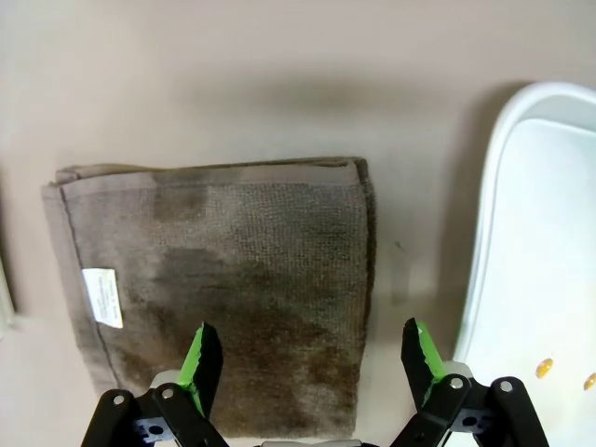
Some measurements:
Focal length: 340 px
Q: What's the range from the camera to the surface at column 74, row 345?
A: 18.3 cm
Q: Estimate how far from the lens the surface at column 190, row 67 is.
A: 13.8 cm
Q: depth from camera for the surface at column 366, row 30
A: 13.0 cm
